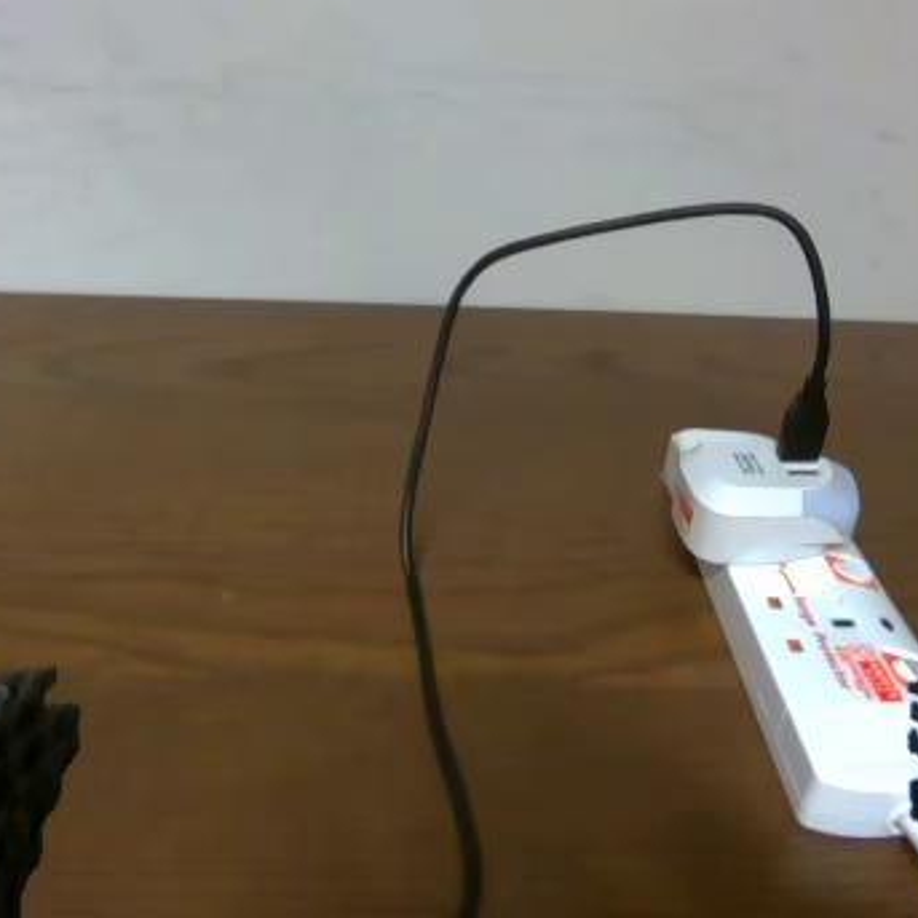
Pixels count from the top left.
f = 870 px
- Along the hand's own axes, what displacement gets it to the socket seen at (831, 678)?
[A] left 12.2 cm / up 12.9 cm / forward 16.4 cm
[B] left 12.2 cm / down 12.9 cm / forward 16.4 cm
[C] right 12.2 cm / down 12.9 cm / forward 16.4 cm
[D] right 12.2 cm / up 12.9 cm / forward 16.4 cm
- [C] right 12.2 cm / down 12.9 cm / forward 16.4 cm
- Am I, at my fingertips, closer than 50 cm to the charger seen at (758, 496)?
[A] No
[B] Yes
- [B] Yes
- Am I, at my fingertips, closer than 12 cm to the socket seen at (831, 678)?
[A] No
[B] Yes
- [A] No
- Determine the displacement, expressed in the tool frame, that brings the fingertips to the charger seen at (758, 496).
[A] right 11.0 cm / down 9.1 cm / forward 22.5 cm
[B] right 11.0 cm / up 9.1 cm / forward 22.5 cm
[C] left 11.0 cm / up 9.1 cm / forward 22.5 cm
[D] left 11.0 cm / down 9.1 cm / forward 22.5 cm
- [A] right 11.0 cm / down 9.1 cm / forward 22.5 cm
